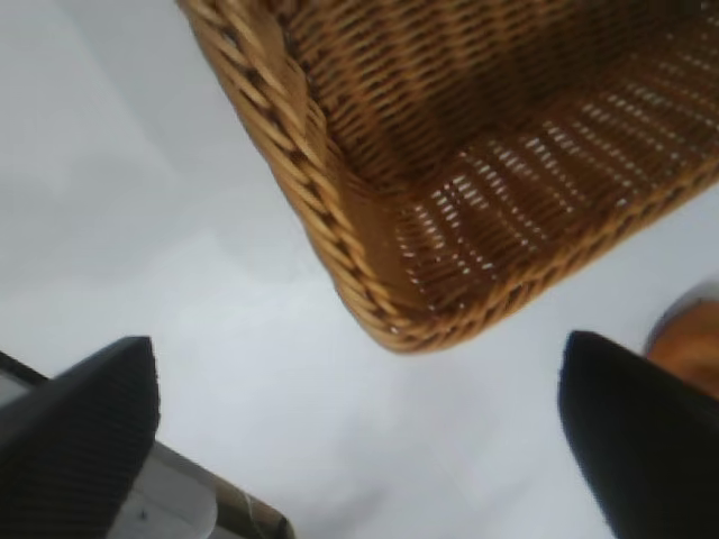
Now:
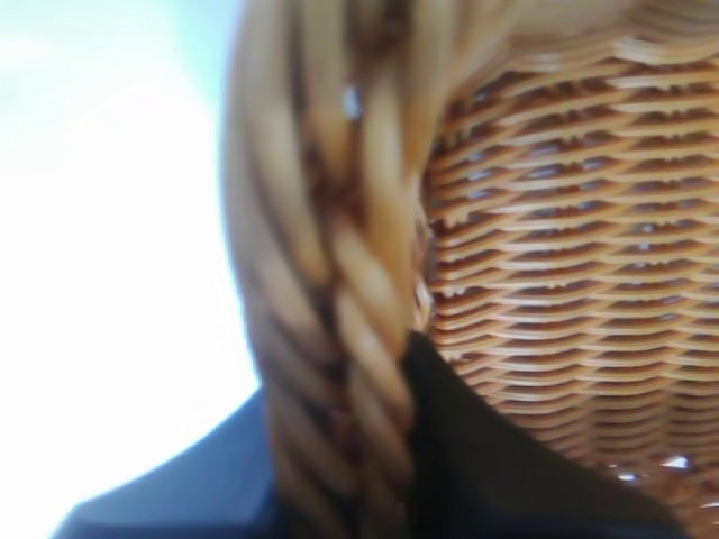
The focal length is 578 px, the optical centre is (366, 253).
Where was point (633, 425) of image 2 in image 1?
[459, 108]
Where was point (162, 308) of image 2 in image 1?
[148, 158]
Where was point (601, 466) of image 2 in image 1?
[455, 145]
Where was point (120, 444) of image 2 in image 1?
[163, 266]
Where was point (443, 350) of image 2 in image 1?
[322, 100]
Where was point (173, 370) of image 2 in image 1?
[174, 199]
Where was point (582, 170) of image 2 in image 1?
out of view
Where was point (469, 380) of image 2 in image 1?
[347, 115]
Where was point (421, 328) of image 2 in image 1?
[302, 89]
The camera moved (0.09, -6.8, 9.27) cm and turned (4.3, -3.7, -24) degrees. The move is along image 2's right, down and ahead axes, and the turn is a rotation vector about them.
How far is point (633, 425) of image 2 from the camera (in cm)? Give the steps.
Same point in image 1: (459, 108)
Lens distortion: small
Without the rotation = (459, 108) rotated by (-4.3, 3.7, 24) degrees = (538, 208)
Parallax in y = 208 − 425 = -217 px
Pixels from centre = 208 − 253 = -45 px
Depth = (focal length × move down − pixels from centre × move ahead) ÷ parallax = (578 × (-6.8) − (-45) × 9.27) ÷ (-217) = (-3930.4 − (-417.15)) ÷ (-217) = -3513.25 ÷ (-217) = 16.2 cm
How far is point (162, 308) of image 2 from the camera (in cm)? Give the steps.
Same point in image 1: (148, 158)
Lens distortion: small
Without the rotation = (148, 158) rotated by (-4.3, 3.7, 24) degrees = (238, 132)
Parallax in y = 132 − 308 = -176 px
Pixels from centre = 132 − 253 = -121 px
Depth = (focal length × move down − pixels from centre × move ahead) ÷ parallax = (578 × (-6.8) − (-121) × 9.27) ÷ (-176) = (-3930.4 − (-1121.67)) ÷ (-176) = -2808.73 ÷ (-176) = 16.0 cm
